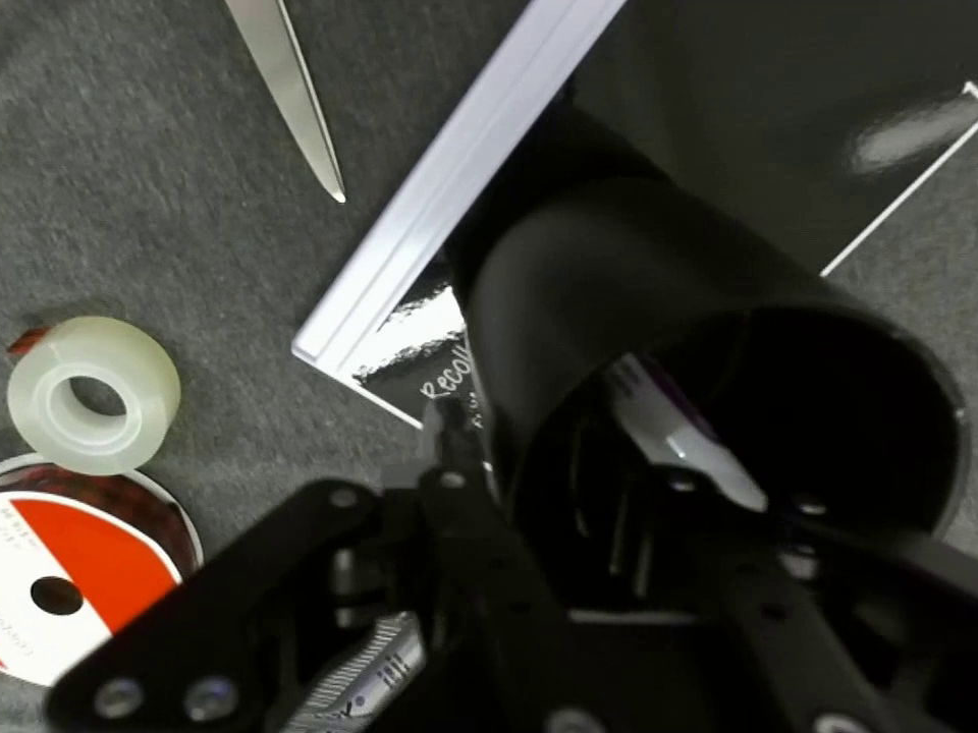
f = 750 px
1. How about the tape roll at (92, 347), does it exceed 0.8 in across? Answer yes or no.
Yes
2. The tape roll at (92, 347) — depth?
It's about 9.9 in away.
